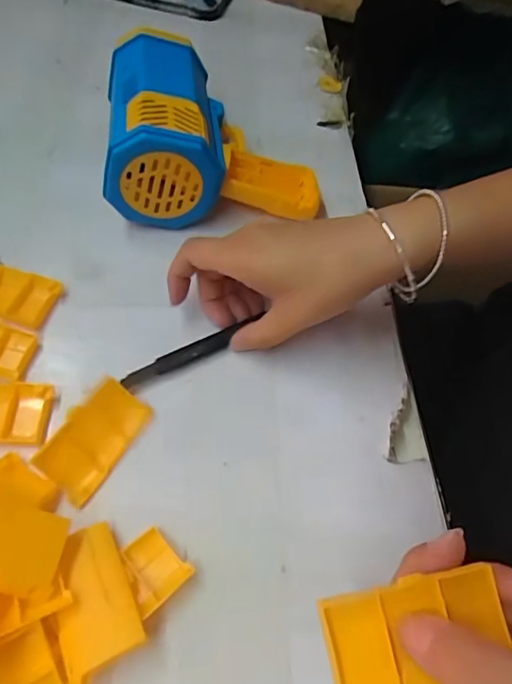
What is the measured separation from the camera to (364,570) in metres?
0.27

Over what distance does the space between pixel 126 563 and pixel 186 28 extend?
0.57 metres

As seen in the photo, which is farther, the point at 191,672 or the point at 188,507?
the point at 188,507

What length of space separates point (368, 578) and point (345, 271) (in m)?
0.16

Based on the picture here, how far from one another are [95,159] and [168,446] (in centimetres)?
26.4

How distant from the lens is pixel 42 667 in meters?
0.22

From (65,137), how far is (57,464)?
0.30m

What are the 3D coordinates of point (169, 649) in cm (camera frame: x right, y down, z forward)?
(-4.1, 14.6, 23.9)

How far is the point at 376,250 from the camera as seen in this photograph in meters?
0.27

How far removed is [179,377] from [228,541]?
0.330 feet

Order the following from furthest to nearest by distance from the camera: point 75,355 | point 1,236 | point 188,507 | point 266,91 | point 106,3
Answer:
point 106,3, point 266,91, point 1,236, point 75,355, point 188,507

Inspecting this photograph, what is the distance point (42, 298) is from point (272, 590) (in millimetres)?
227

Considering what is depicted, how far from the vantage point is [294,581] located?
10.27 inches

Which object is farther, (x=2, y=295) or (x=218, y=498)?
(x=2, y=295)

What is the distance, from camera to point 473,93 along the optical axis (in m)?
0.89

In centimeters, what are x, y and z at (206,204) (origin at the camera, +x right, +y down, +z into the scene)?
(-3.6, -9.9, 36.1)

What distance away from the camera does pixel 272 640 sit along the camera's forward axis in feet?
0.80

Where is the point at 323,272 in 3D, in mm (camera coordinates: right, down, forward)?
(37, -38, 275)

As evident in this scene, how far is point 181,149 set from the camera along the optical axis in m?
0.32

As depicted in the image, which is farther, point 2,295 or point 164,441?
point 2,295

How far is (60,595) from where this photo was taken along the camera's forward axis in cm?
22.7

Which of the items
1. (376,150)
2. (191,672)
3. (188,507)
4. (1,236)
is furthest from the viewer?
(376,150)

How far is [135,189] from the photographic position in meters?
0.34
